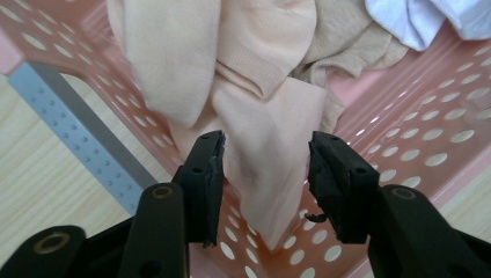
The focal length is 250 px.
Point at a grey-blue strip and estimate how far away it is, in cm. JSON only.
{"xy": [74, 126], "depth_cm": 9.2}
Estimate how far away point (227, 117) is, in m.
0.125
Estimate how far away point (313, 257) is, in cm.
11.5
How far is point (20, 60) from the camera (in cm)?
9.2
